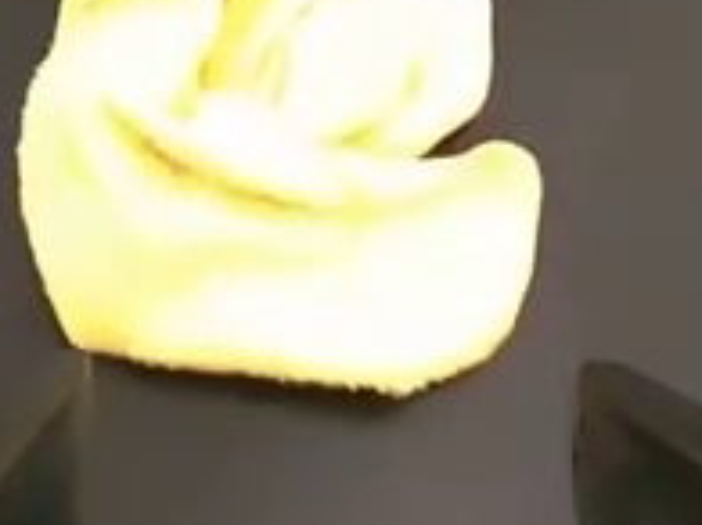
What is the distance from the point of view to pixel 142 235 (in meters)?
0.301

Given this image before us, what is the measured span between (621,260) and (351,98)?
9.4 centimetres

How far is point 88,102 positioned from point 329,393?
10.4 cm

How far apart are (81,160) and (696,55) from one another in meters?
0.206

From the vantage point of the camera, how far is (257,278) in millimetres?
309

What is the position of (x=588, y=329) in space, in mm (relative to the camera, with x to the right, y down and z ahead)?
(67, 19, 346)

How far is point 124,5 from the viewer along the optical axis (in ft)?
1.079

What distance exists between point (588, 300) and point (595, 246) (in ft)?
0.058

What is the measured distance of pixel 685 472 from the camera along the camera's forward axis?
3.42 inches

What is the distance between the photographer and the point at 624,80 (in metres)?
0.380

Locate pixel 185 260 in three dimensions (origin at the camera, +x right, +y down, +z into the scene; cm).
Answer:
(-4.4, -0.1, 30.4)

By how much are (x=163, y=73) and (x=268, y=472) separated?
11.1 cm

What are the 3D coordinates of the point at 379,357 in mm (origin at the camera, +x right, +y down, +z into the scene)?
(6, 25, 311)

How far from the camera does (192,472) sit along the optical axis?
31.4 cm

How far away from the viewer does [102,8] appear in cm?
33.1

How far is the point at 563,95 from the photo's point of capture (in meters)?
0.375

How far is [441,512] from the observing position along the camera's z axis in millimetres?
320
